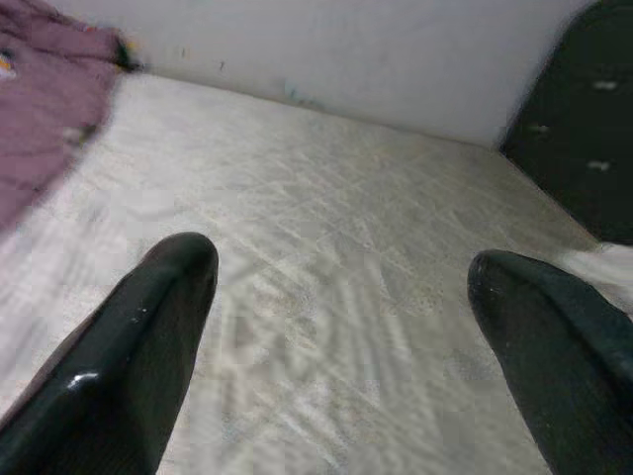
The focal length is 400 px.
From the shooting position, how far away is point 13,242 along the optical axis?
0.548 meters

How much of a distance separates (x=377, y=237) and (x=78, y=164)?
574 millimetres

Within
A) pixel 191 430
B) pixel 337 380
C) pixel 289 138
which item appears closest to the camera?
pixel 191 430

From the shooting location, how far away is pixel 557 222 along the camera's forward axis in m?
1.112

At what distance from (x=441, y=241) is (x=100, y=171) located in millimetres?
683

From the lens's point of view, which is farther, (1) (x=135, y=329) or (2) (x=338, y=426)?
(2) (x=338, y=426)

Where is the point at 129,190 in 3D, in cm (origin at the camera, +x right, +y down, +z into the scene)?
(-33.8, -8.0, 70.7)

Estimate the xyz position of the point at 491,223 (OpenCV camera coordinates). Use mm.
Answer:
(421, -31, 990)

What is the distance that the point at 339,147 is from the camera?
1.108 meters

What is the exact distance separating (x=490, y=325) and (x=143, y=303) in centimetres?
7.5

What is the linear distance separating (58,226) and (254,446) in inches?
17.16

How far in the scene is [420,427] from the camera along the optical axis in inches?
19.13

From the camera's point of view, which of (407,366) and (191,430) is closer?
(191,430)

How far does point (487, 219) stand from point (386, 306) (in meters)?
0.500

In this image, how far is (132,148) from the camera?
82.2cm

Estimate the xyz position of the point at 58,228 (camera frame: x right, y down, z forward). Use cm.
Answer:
(-38.8, -1.1, 59.2)

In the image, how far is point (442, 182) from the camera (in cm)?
111.3

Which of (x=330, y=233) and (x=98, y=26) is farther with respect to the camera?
(x=98, y=26)

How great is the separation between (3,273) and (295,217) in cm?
45.3

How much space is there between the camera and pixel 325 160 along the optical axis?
1.018m

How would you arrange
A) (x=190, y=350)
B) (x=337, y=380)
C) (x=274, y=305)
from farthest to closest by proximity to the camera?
(x=274, y=305) → (x=337, y=380) → (x=190, y=350)

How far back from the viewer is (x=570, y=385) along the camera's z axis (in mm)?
66

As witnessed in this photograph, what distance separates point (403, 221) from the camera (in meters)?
0.878
